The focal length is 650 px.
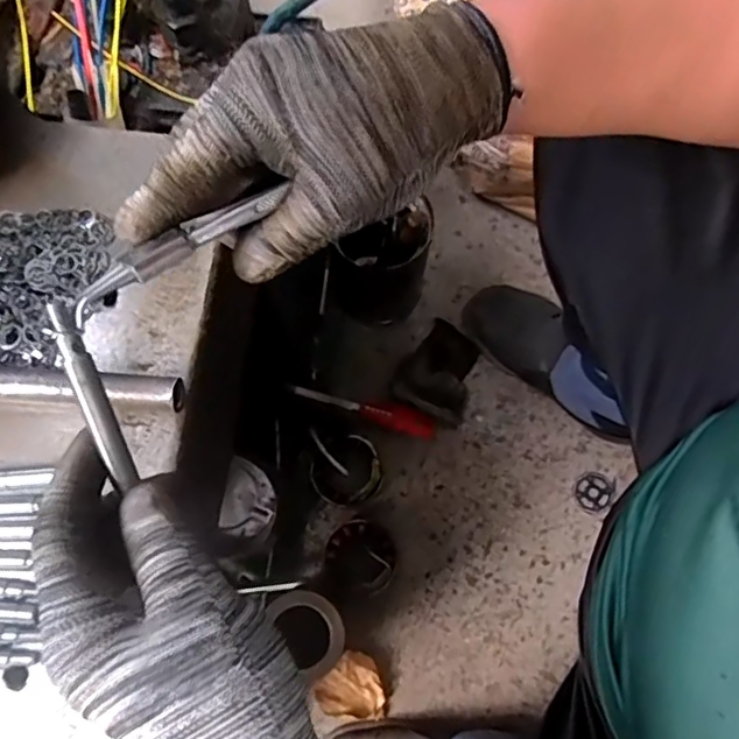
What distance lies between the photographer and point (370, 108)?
258mm

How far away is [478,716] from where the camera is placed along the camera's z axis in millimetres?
728

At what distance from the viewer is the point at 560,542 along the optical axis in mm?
790

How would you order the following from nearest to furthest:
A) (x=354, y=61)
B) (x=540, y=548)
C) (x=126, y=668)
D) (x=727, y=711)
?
(x=126, y=668)
(x=354, y=61)
(x=727, y=711)
(x=540, y=548)

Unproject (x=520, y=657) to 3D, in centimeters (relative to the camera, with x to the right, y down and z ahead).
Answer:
(17.8, 34.0, 75.0)

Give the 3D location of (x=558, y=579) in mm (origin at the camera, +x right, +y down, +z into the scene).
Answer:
(229, 255, 775)

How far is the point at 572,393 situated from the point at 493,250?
251mm

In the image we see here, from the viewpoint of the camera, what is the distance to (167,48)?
1.841 feet

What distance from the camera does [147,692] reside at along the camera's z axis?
220 mm

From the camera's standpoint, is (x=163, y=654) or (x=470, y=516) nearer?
(x=163, y=654)

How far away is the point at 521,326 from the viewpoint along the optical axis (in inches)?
32.06

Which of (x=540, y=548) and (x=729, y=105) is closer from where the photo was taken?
(x=729, y=105)

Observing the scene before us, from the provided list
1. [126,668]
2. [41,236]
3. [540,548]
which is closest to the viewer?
[126,668]

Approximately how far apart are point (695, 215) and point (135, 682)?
393mm

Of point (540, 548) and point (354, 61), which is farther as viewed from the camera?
point (540, 548)

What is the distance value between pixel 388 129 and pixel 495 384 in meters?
0.619

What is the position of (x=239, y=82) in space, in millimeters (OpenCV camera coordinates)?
(-50, -110, 258)

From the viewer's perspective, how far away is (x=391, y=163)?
0.874 ft

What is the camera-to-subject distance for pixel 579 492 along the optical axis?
0.810 m

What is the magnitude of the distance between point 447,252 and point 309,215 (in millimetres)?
658

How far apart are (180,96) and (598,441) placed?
612 mm

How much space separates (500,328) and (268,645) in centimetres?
63.4

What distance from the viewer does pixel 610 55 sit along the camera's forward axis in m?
0.300
